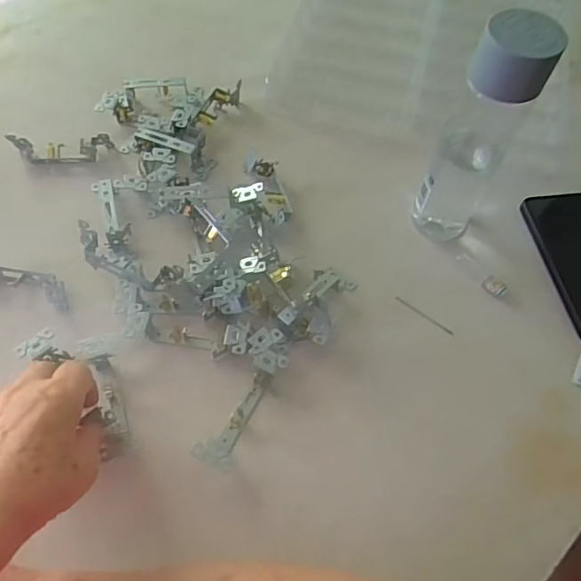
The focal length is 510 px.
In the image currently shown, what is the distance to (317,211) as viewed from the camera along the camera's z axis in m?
0.53

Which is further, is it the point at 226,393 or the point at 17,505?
the point at 226,393

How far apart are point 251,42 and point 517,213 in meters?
0.39

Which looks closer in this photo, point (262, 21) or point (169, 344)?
point (169, 344)

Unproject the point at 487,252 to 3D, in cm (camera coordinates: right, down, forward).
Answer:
(19.4, -3.7, 51.2)

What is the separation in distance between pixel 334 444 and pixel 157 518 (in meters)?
0.15

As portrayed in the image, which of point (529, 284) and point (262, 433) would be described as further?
point (529, 284)

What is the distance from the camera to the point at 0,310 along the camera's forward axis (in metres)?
0.46

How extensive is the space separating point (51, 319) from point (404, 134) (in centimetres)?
41.5

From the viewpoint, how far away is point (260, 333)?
432mm

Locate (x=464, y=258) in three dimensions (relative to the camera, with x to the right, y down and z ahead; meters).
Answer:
(0.167, -0.030, 0.499)

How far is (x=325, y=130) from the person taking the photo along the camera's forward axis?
59.2cm

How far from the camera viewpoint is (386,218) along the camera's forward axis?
516 mm

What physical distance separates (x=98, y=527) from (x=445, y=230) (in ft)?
1.35

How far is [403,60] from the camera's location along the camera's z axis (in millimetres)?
647

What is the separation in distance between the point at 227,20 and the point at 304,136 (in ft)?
0.73

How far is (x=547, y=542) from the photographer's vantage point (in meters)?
0.38

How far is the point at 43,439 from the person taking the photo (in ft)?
0.92

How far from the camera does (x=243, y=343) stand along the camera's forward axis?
42.5 centimetres

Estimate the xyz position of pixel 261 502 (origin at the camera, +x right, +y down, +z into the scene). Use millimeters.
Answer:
(-23, 165, 383)

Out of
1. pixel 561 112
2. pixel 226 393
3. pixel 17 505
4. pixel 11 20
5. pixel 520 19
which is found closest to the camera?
pixel 17 505

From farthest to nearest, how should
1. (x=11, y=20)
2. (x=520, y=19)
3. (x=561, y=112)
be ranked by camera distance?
(x=11, y=20), (x=561, y=112), (x=520, y=19)

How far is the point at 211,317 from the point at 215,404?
83 mm
